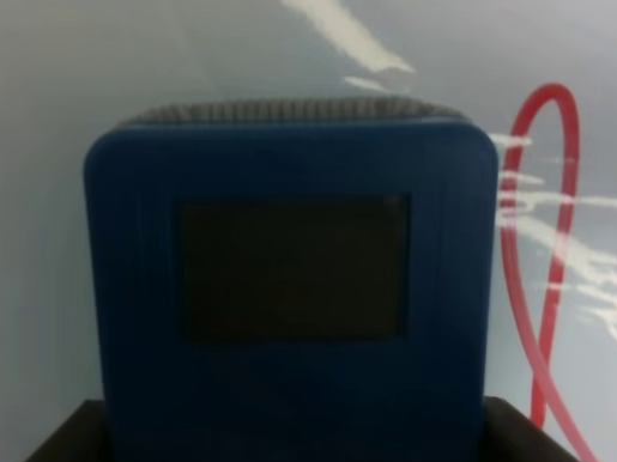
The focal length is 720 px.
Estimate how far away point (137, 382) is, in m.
0.110
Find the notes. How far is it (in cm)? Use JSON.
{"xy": [552, 302], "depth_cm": 13.9}
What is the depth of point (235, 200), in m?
0.103
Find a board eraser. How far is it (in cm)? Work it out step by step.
Pixel: (292, 324)
Opposite edges: (101, 342), (486, 333)
Span in the image = sqrt((486 - 101)^2 + (342 - 333)^2) = 385 px
Physical span: about 5.8 cm
Depth = focal length * physical span / span in the image = 720 * 5.8 / 385 = 10.8 cm
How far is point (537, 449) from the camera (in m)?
0.110
